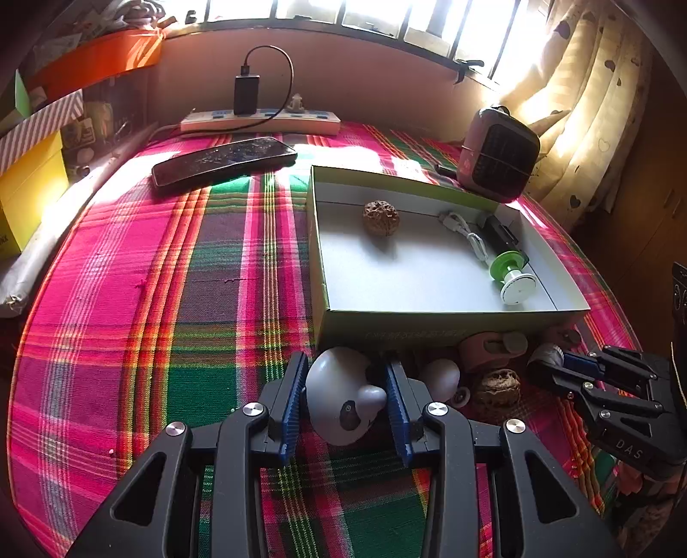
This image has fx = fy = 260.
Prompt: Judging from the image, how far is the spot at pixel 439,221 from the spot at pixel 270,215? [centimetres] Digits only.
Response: 15.9

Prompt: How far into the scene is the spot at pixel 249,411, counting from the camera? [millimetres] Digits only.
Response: 75

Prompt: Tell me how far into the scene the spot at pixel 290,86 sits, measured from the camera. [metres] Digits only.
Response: 0.413

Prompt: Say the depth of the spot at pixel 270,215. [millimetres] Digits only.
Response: 202

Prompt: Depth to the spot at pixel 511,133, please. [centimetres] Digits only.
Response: 25.4

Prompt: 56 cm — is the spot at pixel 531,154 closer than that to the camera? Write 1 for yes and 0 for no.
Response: 1

